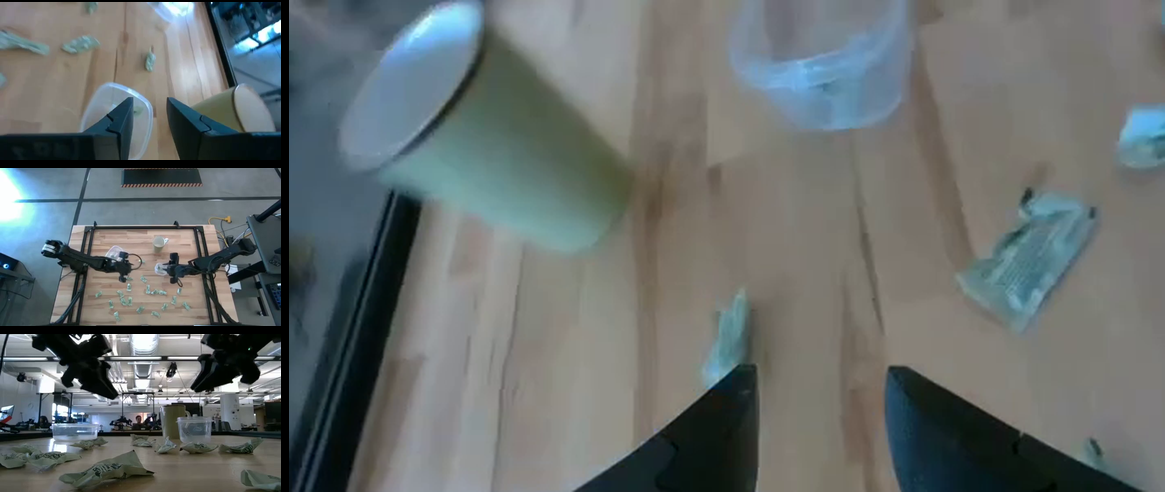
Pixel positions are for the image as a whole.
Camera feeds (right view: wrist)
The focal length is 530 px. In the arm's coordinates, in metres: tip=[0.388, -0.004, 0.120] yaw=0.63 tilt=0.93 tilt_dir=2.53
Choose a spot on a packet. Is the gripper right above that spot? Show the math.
Packet: pixel (724, 337)
Spot straight below the gripper: (922, 478)
Error right in the image: about -0.083 m
Error up in the image: about 0.069 m
Image right, in the arm's axes = (cos(yaw), sin(yaw)) = (cos(0.63), sin(0.63)) = (0.808, 0.589)
Image up, in the arm's axes = (-sin(yaw), cos(yaw)) = (-0.589, 0.808)
Move = error right * image right + error up * image up = -0.083 * (0.808, 0.589) + 0.069 * (-0.589, 0.808) = (-0.108, 0.007) m
New position = tip + move = (0.388, -0.004) + (-0.108, 0.007) = (0.280, 0.003) m
Distance to move = sqrt((-0.108)^2 + 0.007^2) = 0.108 m
Lined up (within 0.02 m)? 0.108 >= 0.02, so no
